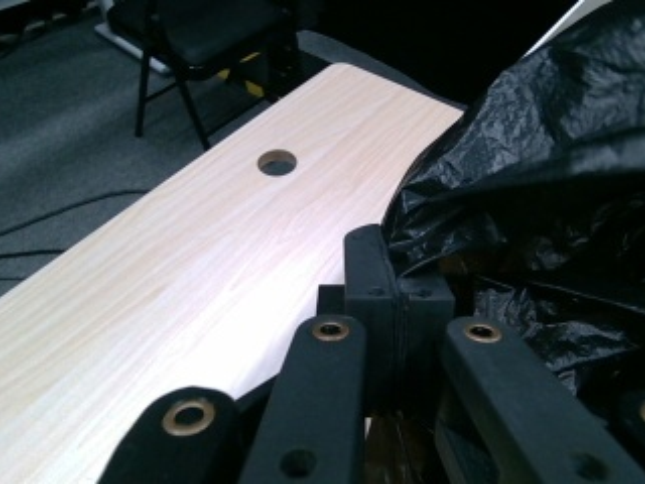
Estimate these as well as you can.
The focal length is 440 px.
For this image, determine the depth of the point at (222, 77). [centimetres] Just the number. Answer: 181.7
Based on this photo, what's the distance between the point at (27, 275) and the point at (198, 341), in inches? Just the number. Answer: 41.7
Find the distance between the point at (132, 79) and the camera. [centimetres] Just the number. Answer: 178.5
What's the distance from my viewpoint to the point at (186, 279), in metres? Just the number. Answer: 0.452
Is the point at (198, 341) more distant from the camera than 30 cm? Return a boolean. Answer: True
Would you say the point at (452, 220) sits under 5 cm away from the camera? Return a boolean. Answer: False
